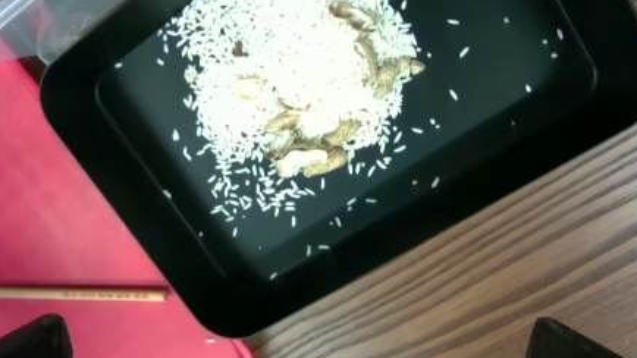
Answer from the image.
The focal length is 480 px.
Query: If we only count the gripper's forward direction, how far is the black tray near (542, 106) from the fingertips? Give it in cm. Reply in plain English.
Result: In the pointing direction, the distance still to close between the jaws and the black tray near (542, 106) is 17.9 centimeters.
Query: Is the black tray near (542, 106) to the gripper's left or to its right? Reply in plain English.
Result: In this image, the black tray near (542, 106) sits on the gripper's right.
